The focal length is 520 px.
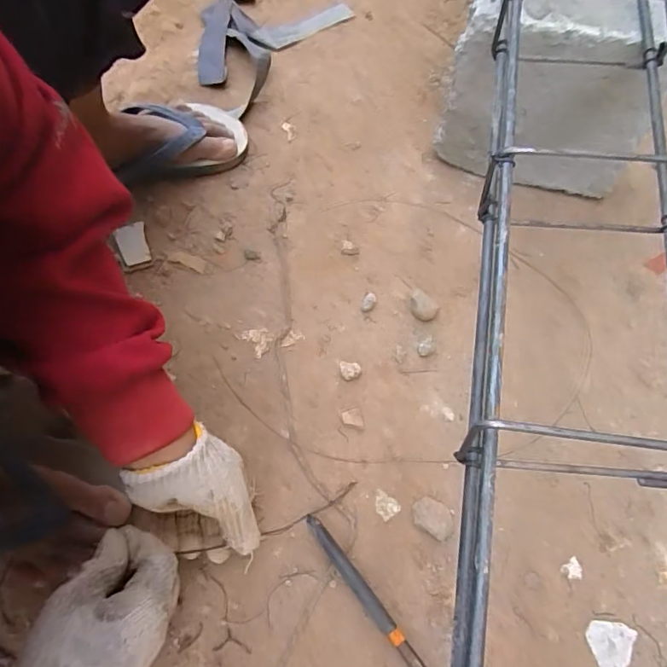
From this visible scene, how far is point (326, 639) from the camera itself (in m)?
0.440

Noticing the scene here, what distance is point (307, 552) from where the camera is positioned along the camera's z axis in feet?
1.545

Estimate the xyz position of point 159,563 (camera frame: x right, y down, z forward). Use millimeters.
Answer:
(-124, 163, 371)

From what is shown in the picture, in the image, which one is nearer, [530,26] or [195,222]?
[530,26]

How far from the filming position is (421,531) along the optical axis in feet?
1.570

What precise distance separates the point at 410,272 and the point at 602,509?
0.312 meters

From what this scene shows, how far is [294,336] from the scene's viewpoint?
1.854 ft

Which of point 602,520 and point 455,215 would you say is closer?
point 602,520

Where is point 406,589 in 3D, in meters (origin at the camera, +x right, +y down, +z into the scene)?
(0.065, 0.228, 0.463)

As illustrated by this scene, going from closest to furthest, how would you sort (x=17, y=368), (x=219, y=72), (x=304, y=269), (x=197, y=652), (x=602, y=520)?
(x=17, y=368), (x=197, y=652), (x=602, y=520), (x=304, y=269), (x=219, y=72)

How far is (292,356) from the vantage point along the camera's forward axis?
552 mm

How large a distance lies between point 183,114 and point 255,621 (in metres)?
0.572

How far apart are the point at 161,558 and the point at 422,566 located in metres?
0.230

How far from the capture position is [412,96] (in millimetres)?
724

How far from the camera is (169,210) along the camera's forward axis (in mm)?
627

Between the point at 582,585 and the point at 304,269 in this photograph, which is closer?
the point at 582,585

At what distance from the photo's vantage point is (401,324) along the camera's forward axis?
0.577 metres

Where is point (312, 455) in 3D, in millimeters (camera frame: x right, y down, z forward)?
(-20, 119, 507)

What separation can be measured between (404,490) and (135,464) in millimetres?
253

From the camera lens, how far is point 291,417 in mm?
521

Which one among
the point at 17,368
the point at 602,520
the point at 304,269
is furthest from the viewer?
the point at 304,269

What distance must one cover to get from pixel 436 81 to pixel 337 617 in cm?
68.4

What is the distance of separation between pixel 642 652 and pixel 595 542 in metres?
0.089
